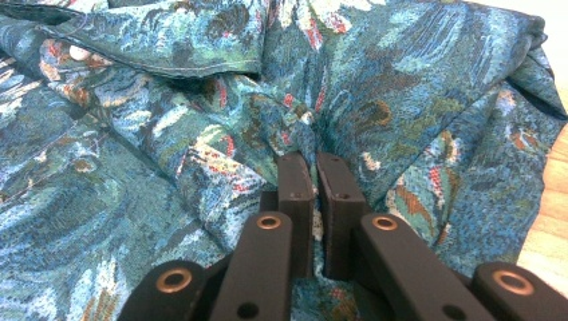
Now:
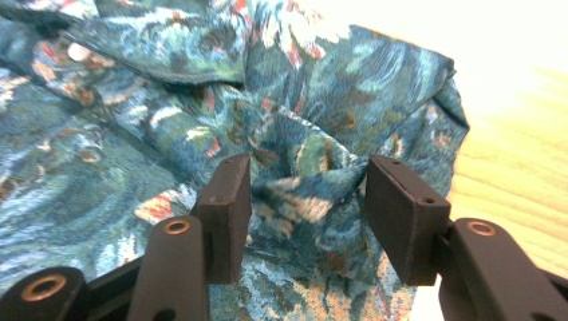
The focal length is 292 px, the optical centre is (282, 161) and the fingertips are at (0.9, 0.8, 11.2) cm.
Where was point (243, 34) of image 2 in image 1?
[258, 14]
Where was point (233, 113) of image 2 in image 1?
[249, 109]
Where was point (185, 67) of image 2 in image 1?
[189, 58]
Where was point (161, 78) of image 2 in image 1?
[159, 73]
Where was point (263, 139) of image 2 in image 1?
[288, 144]
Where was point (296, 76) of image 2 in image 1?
[317, 60]
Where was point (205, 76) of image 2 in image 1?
[212, 67]
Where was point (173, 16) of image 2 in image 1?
[177, 1]
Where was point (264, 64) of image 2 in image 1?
[282, 49]
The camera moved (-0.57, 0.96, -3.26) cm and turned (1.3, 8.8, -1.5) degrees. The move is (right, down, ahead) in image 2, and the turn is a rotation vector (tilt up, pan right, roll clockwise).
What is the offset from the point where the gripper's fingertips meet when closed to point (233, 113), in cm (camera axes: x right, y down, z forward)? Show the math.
Match in image 1: (249, 109)
Lens distortion: small
Without the rotation = (249, 109) rotated by (-1.3, -8.8, 1.5) degrees = (204, 113)
Shift in x = 204 - 233 = -29 px
Pixels from centre = 204 - 282 = -78 px
Depth = (focal length * move right - pixels from centre * move ahead) / shift = (292 * (-0.57) - (-78) * (-3.26)) / (-29) = (-166.44 - 254.28) / (-29) = -420.72 / (-29) = 14.5 cm
Right of the camera = (x - centre x) * depth / focal length = (233 - 282) * 14.5 / 292 = -2.4 cm
Down from the camera = (y - centre y) * depth / focal length = (113 - 161) * 14.5 / 292 = -2.4 cm
From the fingertips = (right, down, depth) - fingertips = (-2.4, -2.4, 14.5) - (0.9, 0.8, 11.2) = (-3.3, -3.2, 3.3) cm
Between the fingers? no
